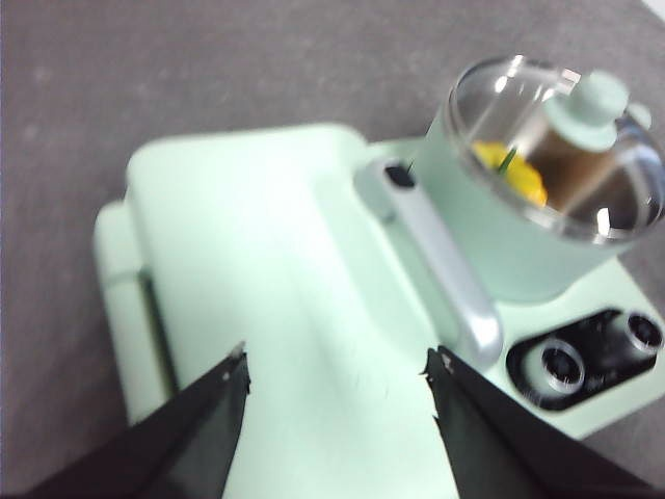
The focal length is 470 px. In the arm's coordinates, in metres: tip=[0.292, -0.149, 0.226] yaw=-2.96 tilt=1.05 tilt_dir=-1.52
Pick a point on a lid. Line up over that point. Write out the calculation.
Lid: at (561, 145)
Where the gripper would land: (288, 455)
Gap right in the picture ≈ 0.153 m
Gap up in the picture ≈ 0.177 m
Picture right, in the arm's axes = (cos(yaw), sin(yaw)) = (cos(-2.96), sin(-2.96)) = (-0.984, -0.181)
Picture up, in the arm's axes = (-sin(yaw), cos(yaw)) = (0.181, -0.984)
Move = gap right * picture right + gap up * picture up = 0.153 * (-0.984, -0.181) + 0.177 * (0.181, -0.984) = (-0.119, -0.202) m
Goal = tip + move = (0.292, -0.149) + (-0.119, -0.202) = (0.173, -0.351) m
Length of the move = sqrt((-0.119)^2 + (-0.202)^2) = 0.234 m
Lined up to begin with (within 0.02 m)? 0.234 >= 0.02, so no
